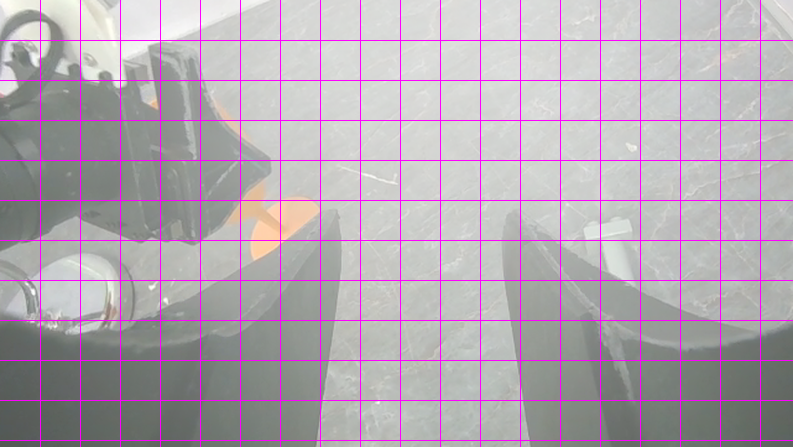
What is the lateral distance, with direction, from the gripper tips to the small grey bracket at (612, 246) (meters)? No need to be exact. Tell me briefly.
0.13 m to the right, more or less.
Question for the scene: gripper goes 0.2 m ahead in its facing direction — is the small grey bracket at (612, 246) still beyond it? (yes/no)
No.
